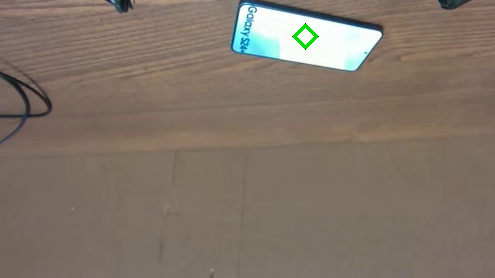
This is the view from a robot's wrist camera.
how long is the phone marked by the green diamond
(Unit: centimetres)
I make the phone marked by the green diamond about 15.9 cm.
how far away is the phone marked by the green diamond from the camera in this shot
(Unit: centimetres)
About 34.3 cm.
